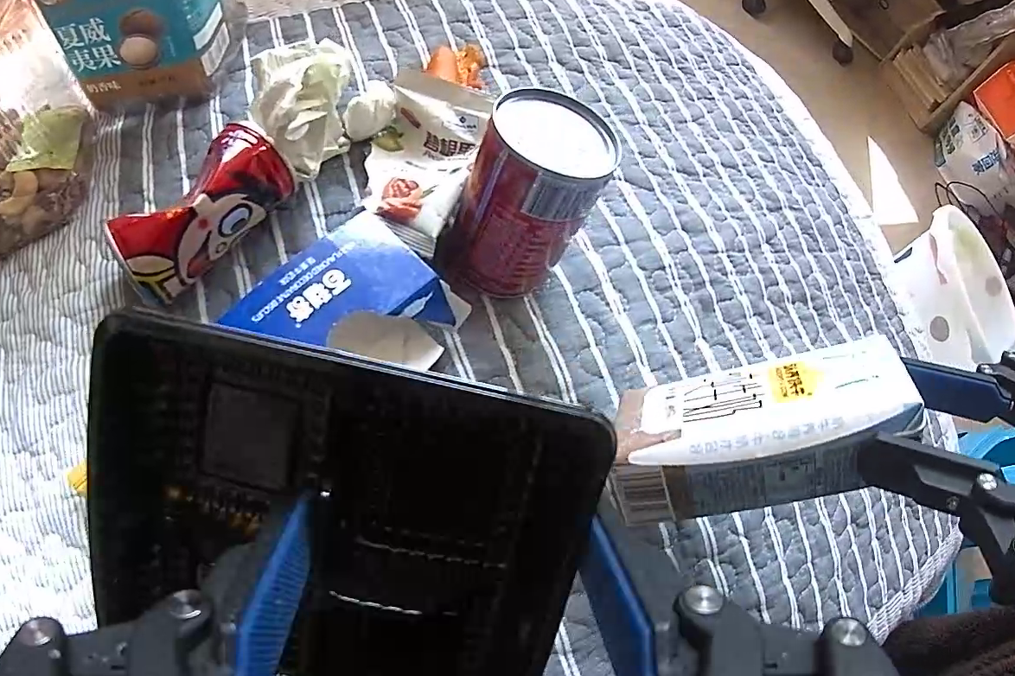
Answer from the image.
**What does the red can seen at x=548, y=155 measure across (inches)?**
approximately 1.9 inches

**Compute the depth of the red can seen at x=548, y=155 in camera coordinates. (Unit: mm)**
approximately 175 millimetres

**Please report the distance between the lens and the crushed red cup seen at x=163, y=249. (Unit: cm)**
approximately 18.7 centimetres

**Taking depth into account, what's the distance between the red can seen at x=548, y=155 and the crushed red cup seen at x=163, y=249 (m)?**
approximately 0.151 metres

